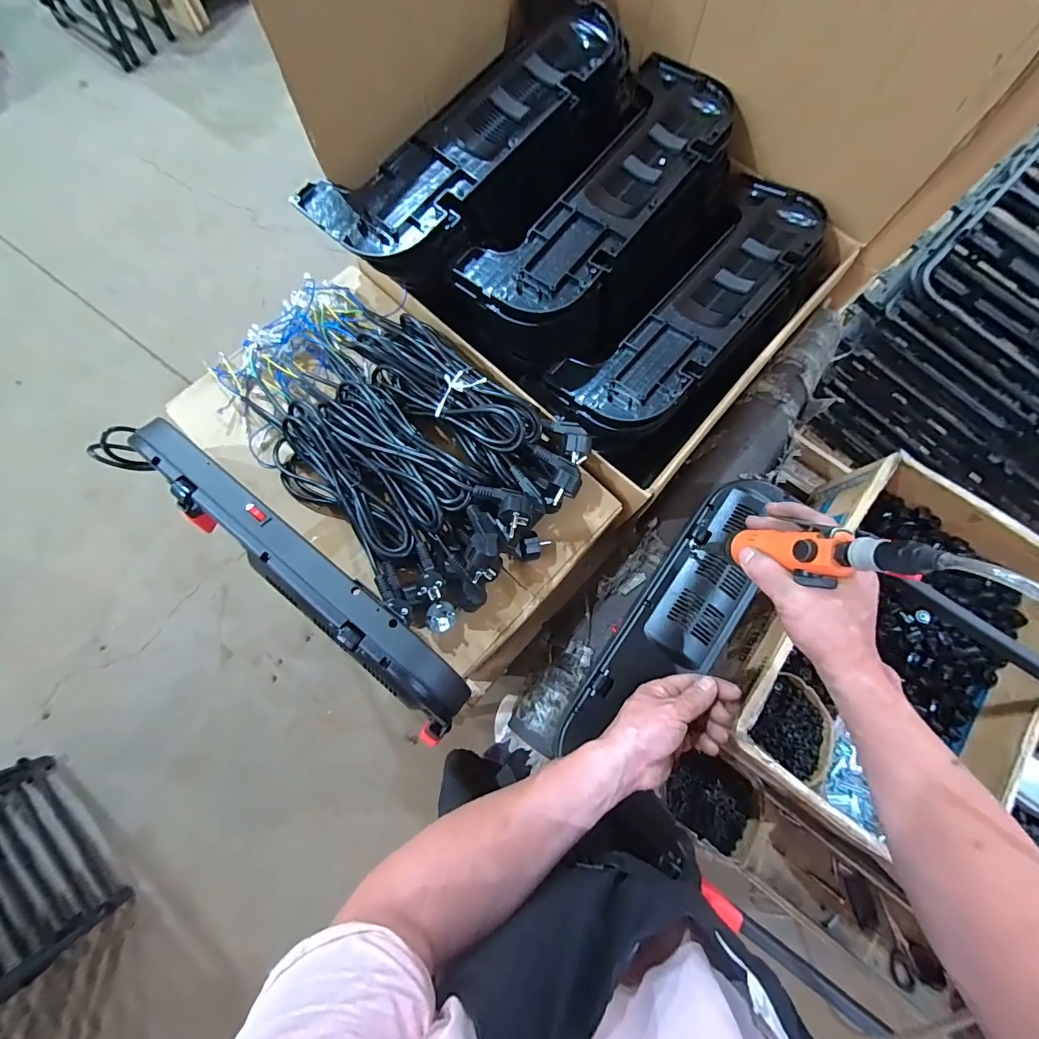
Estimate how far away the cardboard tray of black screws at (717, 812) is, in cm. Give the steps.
Opposite edges: (672, 770), (754, 832)
Physical size: about 16.2 cm
Size in the image = sqrt((754 - 672)^2 + (832 - 770)^2) = 103 px
Focal length: about 440 px
Depth = focal length * physical size / size in the image = 440 * 16.2 / 103 = 69.2 cm
